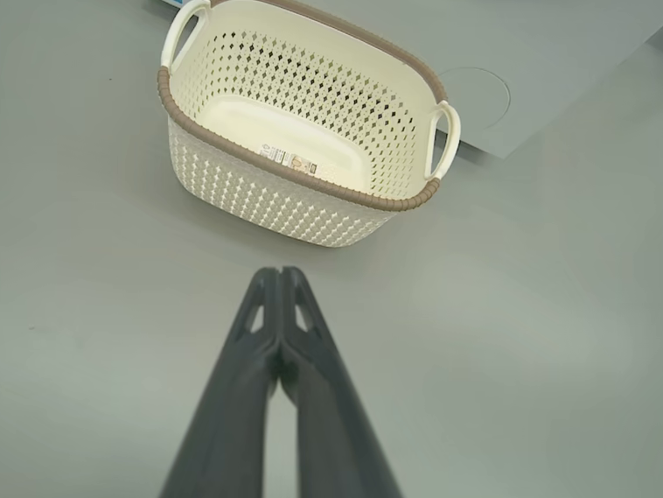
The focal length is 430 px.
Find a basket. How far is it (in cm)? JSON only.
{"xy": [282, 196], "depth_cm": 41.1}
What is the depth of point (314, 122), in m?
0.579
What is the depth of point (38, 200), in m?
0.457
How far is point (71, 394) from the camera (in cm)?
38.2
